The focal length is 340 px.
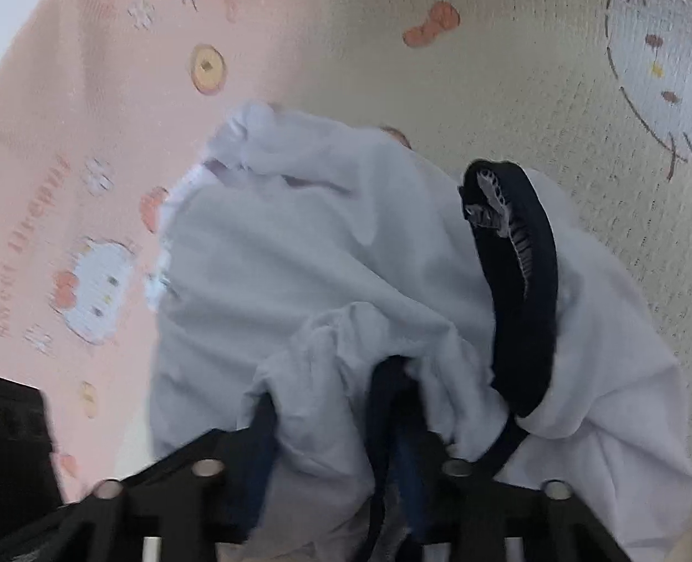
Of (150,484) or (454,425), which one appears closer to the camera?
(150,484)

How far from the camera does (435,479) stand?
6.7 cm

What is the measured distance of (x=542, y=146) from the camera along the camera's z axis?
138 mm

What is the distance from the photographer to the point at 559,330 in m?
0.091

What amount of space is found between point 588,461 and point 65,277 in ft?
2.091

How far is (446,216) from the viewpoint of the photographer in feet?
0.454

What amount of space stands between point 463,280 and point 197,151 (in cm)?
43.1

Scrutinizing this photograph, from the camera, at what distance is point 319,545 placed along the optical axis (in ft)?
0.340

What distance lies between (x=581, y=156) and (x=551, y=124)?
0.025 metres

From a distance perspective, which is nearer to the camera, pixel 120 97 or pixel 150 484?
pixel 150 484

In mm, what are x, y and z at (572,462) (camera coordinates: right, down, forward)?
(83, 63, 90)

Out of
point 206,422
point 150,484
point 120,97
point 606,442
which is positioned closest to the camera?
point 150,484

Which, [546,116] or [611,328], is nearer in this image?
[611,328]

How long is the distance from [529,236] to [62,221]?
22.95 inches

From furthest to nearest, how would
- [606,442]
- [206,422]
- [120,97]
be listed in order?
[120,97] > [206,422] > [606,442]

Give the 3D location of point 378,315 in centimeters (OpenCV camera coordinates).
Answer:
(1.1, 1.2, 11.4)

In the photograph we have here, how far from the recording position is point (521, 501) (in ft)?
0.195

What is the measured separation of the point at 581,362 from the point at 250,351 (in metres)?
0.120

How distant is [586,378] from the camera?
0.277ft

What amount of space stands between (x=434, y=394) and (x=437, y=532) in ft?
0.168

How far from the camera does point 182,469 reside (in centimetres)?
6.8

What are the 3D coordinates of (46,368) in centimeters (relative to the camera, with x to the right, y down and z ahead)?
(-56.3, 15.0, 44.0)

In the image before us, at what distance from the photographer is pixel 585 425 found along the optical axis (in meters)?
0.091
